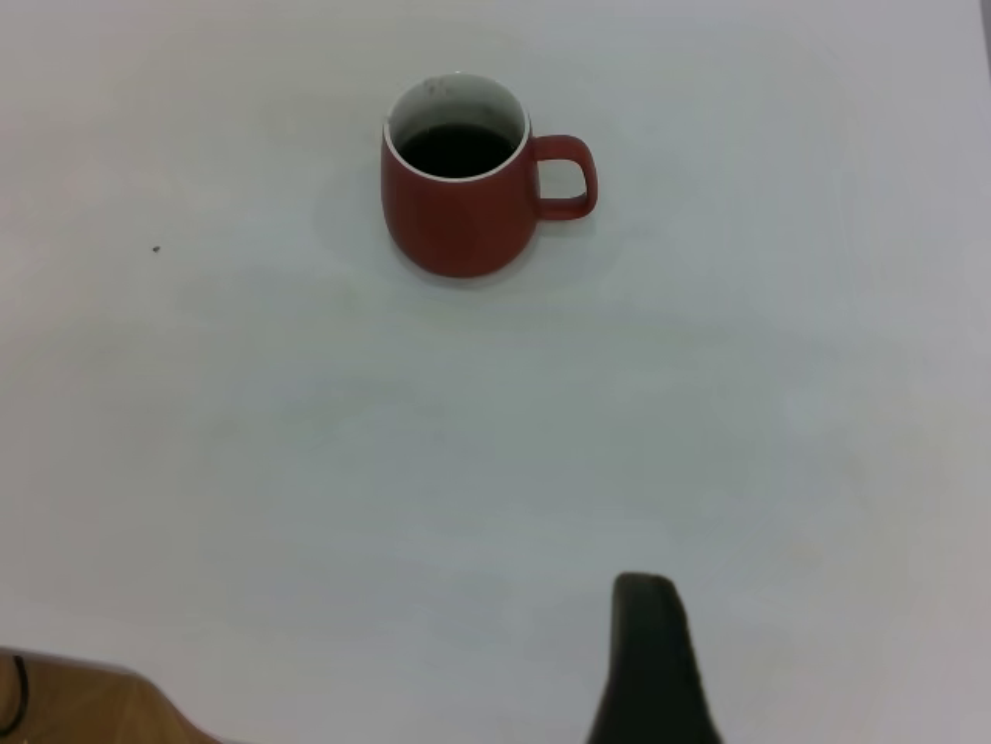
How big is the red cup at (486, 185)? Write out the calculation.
Real size: about 11.1 cm
Edges: (422, 83), (524, 247)
Apparent size = sqrt((524 - 422)^2 + (247 - 83)^2) = 193 px
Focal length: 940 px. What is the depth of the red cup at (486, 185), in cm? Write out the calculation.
Depth = focal length * real size / apparent size = 940 * 11.1 / 193 = 54.1 cm
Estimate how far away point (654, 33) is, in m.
0.69
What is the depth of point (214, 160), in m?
0.62
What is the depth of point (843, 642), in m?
0.48
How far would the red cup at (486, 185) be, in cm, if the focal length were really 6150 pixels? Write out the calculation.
Depth = focal length * real size / apparent size = 6150 * 11.1 / 193 = 353.7 cm
